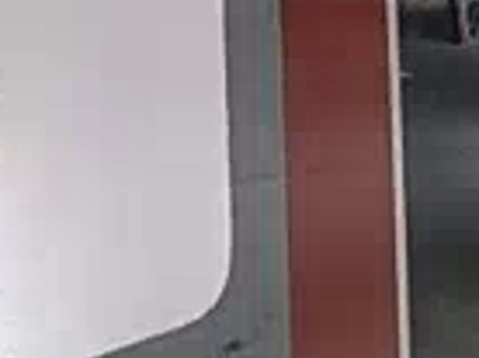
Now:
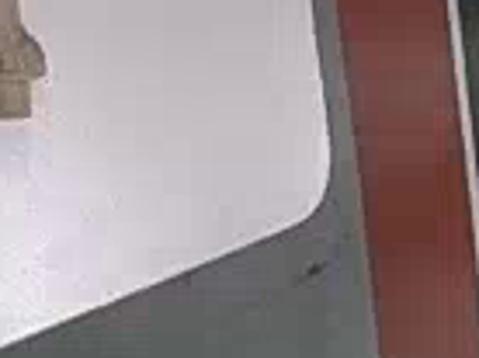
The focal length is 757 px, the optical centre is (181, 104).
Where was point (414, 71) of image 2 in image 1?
[352, 157]
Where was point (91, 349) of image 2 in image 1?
out of view
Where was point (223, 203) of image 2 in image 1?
[109, 312]
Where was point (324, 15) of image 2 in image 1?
[268, 95]
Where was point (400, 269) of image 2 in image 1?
[322, 354]
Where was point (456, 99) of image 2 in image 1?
[391, 187]
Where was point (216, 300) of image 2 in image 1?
out of view
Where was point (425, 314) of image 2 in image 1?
out of view
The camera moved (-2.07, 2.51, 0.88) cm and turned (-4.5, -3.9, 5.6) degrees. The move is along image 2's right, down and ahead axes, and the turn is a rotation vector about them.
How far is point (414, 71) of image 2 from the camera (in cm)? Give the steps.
Match in image 1: (352, 157)
Lens distortion: small
Without the rotation = (352, 157) rotated by (4.5, 3.9, -5.6) degrees = (408, 78)
Disparity in y = 78 - 71 = 7 px, too small to triangulate
Depth ~ 249.8 cm
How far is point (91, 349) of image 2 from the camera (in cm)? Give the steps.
Match in image 1: out of view, so can't triangulate
Depth ~ 129.5 cm
